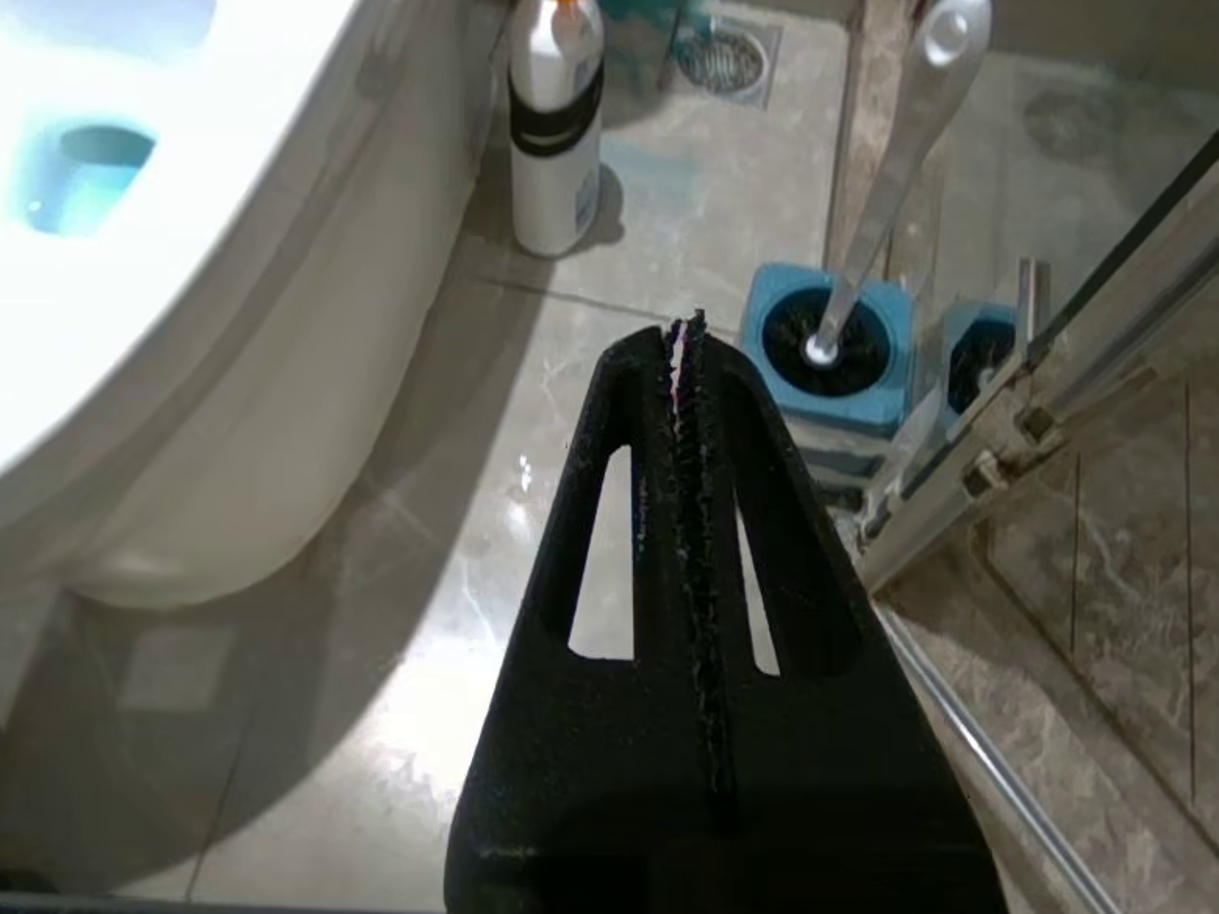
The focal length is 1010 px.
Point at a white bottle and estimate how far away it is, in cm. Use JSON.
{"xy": [557, 17], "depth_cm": 62.1}
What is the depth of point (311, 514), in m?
0.70
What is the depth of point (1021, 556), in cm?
70.5
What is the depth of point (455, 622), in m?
0.70
